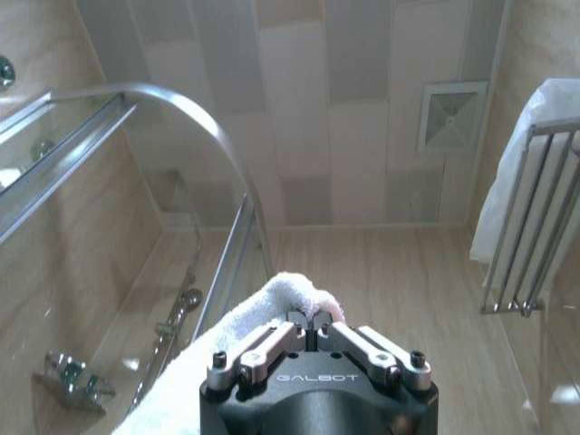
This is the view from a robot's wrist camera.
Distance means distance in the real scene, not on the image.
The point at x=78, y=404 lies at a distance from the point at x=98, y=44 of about 1.32 m.
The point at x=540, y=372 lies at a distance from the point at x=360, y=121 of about 1.05 m.
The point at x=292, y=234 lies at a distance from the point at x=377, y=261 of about 0.54 m.
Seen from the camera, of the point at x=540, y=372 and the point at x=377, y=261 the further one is the point at x=377, y=261.
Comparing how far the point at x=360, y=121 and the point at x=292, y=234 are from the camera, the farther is the point at x=292, y=234.
